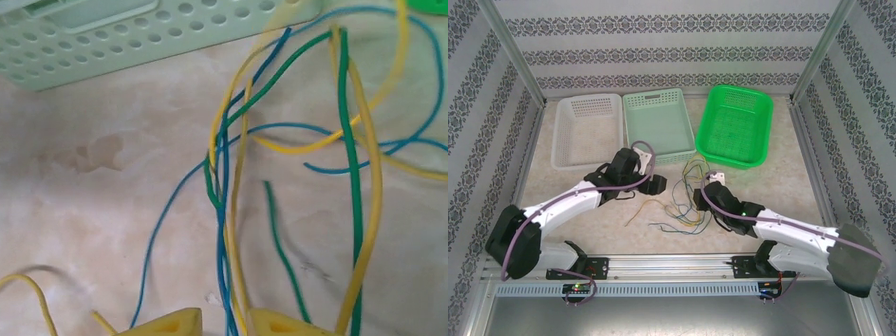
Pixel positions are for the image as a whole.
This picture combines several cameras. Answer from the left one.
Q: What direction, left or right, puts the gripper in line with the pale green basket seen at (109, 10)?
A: left
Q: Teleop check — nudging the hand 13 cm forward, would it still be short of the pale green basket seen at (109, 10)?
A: Yes.
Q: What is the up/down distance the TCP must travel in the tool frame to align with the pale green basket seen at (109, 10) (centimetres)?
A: up by 7.0
